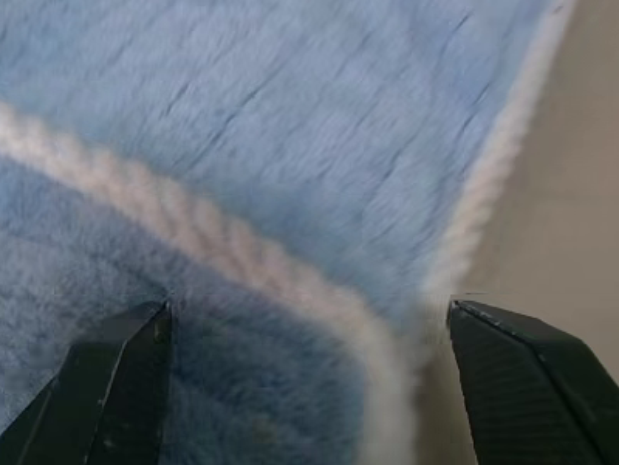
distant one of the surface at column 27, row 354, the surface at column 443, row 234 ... the surface at column 443, row 234
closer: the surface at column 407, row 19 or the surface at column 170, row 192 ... the surface at column 170, row 192
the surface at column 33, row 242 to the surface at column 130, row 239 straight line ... 0.017 m
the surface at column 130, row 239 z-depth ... 0.107 m
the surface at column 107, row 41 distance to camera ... 0.139 m
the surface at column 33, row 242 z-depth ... 0.100 m
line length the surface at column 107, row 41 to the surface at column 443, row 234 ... 0.087 m
